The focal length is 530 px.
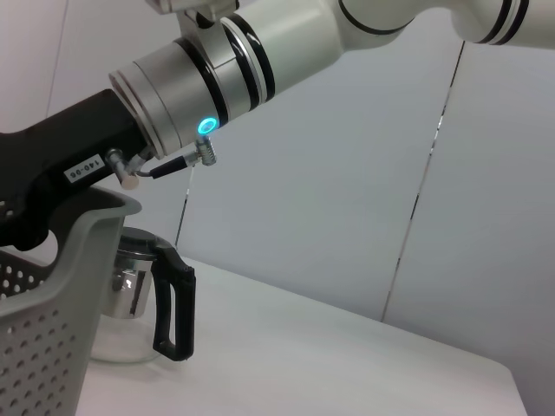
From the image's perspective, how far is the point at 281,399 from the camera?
1.731 ft

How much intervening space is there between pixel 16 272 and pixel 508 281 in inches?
28.92

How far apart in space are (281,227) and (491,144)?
0.36 metres

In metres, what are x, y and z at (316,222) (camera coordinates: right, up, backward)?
(0.075, -0.018, -0.897)

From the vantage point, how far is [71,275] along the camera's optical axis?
255 millimetres

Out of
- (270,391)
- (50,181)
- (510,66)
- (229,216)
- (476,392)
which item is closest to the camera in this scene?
(50,181)

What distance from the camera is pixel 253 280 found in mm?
904

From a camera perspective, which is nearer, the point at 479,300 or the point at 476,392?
the point at 476,392

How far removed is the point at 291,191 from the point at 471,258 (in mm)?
310

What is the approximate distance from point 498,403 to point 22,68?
0.83 meters

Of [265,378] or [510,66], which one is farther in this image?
[510,66]

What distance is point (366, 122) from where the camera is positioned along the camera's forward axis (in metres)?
0.86

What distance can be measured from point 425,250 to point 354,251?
0.375ft

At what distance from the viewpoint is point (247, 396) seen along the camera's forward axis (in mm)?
515

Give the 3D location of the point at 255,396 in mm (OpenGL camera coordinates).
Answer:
(-16, -181, -519)

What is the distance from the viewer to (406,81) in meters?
0.84

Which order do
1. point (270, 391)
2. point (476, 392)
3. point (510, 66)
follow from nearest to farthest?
point (270, 391), point (476, 392), point (510, 66)

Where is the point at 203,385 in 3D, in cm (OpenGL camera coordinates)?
(-6.6, -16.9, -51.6)

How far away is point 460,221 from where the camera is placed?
0.85 meters

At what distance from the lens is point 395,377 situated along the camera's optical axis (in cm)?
65.5

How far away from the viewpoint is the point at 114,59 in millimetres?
824

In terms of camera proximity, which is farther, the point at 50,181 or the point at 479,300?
the point at 479,300

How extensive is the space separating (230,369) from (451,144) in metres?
0.51
